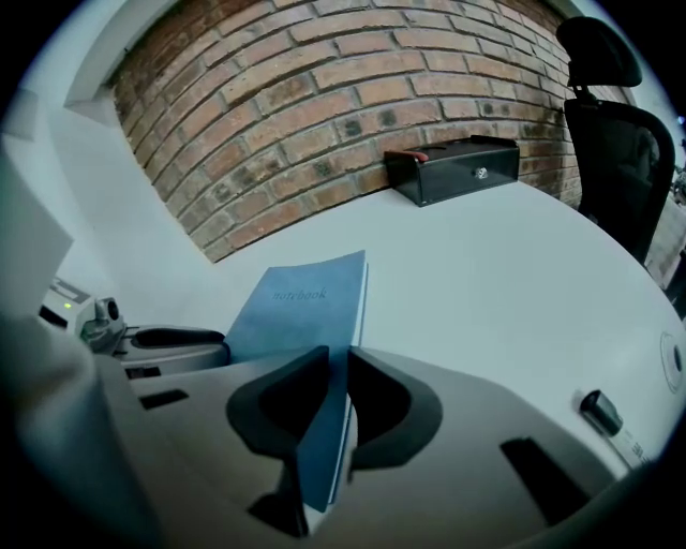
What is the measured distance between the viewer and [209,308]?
25.0 cm

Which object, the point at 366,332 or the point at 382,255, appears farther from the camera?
the point at 382,255

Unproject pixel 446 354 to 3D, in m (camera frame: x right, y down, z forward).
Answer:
(0.073, 0.059, 0.094)

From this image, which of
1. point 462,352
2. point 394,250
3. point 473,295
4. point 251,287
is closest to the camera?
point 462,352

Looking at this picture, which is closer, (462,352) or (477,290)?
(462,352)

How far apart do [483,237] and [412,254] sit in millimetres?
91

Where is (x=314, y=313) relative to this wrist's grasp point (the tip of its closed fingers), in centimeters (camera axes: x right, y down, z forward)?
(-1.7, -1.3, 3.8)

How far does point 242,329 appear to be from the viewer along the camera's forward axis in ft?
0.518

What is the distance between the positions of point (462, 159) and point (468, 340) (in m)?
0.258

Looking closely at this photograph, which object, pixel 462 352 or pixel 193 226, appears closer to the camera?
pixel 462 352

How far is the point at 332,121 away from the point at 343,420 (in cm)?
43.1

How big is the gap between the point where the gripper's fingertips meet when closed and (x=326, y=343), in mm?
21

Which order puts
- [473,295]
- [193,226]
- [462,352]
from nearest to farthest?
[462,352] → [473,295] → [193,226]

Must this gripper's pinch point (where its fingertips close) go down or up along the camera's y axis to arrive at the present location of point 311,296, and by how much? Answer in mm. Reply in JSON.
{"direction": "up", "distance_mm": 27}

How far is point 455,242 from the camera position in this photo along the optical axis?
0.532 feet

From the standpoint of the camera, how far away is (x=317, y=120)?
24.8cm

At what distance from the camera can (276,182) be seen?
1.039 ft

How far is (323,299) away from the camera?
151 millimetres

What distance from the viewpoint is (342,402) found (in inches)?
3.83

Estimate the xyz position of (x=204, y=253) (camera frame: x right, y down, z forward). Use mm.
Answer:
(-410, -51, 401)

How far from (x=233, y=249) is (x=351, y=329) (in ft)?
1.417

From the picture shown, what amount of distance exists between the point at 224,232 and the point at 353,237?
1.165 ft

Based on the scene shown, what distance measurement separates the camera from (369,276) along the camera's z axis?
0.569ft

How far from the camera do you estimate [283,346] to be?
5.34 inches

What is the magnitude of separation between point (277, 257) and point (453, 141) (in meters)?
0.466

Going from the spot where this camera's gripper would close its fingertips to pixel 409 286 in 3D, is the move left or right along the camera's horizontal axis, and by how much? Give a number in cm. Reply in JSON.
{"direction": "right", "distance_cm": 7.2}

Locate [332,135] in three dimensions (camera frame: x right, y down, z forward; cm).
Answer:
(-1.6, -27.0, 26.9)
